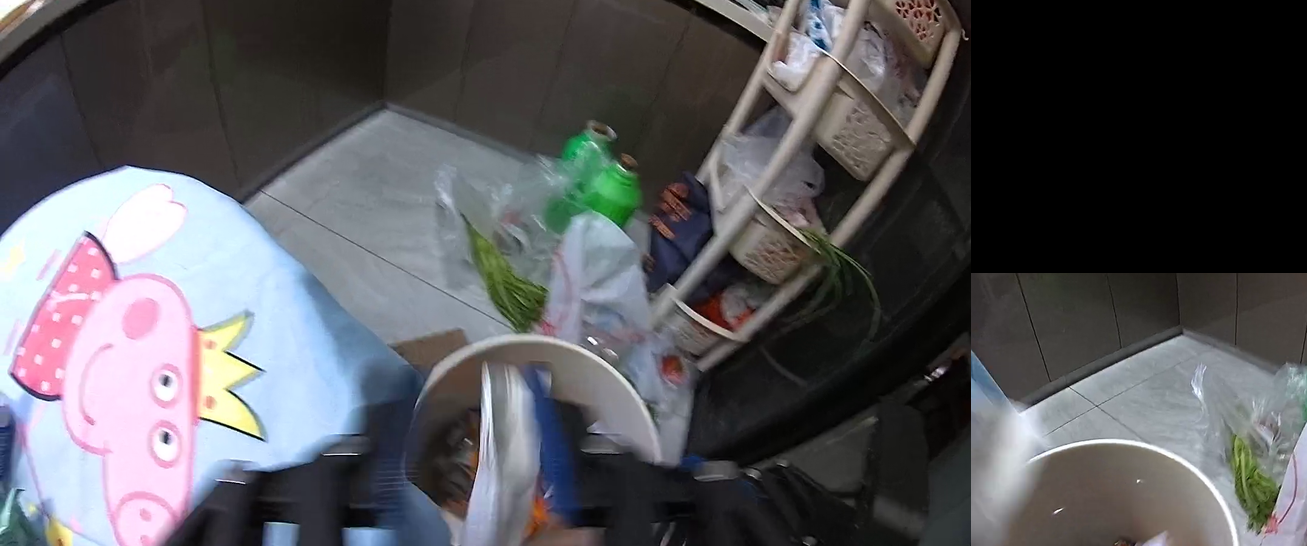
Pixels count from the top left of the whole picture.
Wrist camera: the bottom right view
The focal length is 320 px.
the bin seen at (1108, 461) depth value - 26 cm
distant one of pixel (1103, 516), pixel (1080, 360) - pixel (1080, 360)
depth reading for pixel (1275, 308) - 104 cm
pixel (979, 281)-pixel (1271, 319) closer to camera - pixel (979, 281)
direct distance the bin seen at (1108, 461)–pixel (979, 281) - 86 cm
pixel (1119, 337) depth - 130 cm
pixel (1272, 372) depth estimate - 119 cm
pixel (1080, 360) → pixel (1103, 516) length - 99 cm
